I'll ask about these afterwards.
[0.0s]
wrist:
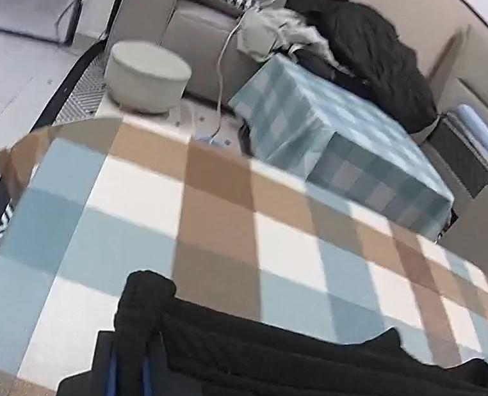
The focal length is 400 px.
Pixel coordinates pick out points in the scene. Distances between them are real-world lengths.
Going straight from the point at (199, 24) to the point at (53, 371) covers 1.59 m.
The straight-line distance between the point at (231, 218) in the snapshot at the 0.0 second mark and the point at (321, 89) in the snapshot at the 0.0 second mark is 1.19 m.
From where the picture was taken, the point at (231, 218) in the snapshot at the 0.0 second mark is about 0.36 m away.
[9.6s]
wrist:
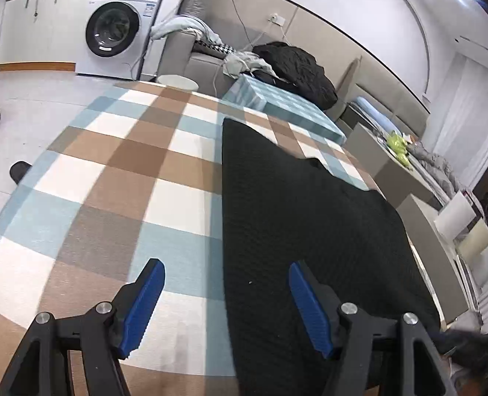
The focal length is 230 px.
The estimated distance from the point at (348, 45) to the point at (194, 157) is 3.47 m.
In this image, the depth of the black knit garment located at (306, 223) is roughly 0.26 m.
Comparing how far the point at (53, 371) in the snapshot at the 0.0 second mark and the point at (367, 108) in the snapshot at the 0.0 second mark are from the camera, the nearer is the point at (53, 371) in the snapshot at the 0.0 second mark.
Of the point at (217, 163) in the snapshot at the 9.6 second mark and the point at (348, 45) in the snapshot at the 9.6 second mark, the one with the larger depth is the point at (348, 45) in the snapshot at the 9.6 second mark.
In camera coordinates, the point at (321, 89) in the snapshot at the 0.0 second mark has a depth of 1.42 m.
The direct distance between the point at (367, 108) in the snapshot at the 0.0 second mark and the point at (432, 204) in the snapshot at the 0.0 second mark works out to 0.52 m.
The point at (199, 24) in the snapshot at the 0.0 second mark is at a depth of 1.54 m.
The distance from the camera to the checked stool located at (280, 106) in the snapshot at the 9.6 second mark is 1.20 m.
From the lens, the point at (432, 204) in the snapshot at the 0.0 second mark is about 1.31 m away.
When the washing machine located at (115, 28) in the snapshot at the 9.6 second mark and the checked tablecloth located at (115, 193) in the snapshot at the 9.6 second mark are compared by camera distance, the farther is the washing machine.
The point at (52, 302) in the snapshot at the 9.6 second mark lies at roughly 0.11 m from the camera.
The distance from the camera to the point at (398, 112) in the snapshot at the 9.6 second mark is 3.14 m.
